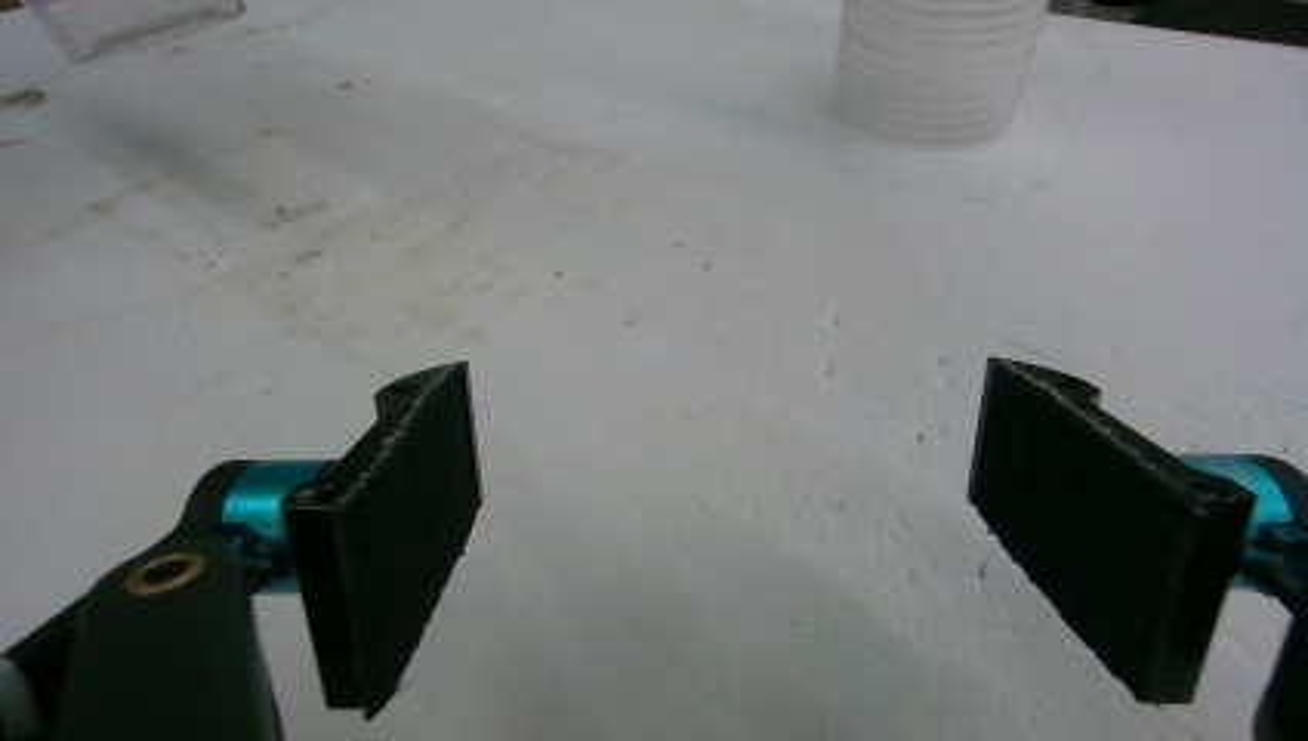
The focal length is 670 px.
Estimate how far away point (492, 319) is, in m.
0.19
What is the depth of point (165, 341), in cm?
18.8
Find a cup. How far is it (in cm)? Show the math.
Position in the image: (933, 60)
Edges: (837, 74), (1022, 74)
Span in the image = 1022 - 837 = 185 px
Physical span ≈ 6.3 cm
Depth = focal length · physical span / span in the image = 670 · 6.3 / 185 = 22.8 cm
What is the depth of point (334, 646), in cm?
6.5
